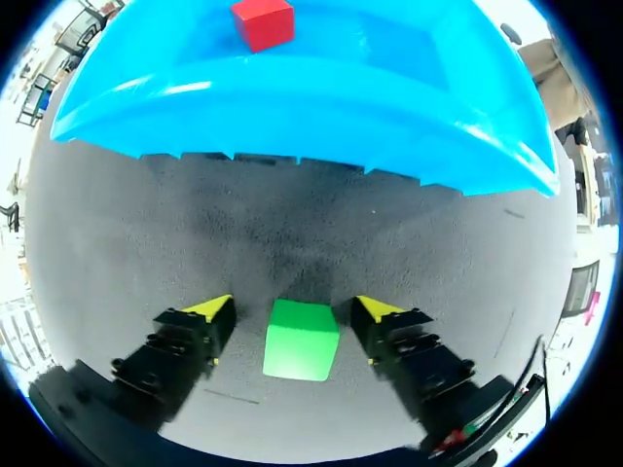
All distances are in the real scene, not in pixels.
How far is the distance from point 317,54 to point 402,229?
4.59 inches

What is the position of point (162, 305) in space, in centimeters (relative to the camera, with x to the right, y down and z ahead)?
(-8.9, 5.1, 10.4)

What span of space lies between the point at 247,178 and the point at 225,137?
0.031m

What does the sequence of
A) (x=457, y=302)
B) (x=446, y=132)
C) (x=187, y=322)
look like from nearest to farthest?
(x=446, y=132)
(x=187, y=322)
(x=457, y=302)

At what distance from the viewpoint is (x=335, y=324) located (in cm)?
8.1

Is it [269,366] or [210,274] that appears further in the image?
[210,274]

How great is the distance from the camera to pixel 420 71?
0.308 feet

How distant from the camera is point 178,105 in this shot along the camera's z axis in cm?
4.0

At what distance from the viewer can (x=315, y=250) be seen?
10.1 cm

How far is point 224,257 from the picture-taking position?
0.103 meters

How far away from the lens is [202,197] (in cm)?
10.2

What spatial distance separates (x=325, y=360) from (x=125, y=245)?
143 mm

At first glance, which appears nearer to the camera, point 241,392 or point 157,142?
point 157,142

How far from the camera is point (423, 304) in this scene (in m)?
0.101

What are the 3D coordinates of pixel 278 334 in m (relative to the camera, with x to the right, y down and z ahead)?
(-0.008, 0.042, 0.073)

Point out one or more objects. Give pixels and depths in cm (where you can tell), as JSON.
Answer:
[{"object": "blue box", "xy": [292, 108], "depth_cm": 4.5}, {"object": "green cube", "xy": [303, 340], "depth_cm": 7.2}, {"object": "red cube", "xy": [264, 23]}]

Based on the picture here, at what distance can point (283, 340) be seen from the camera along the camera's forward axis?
7.3 cm

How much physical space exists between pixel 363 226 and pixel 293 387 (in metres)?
0.111
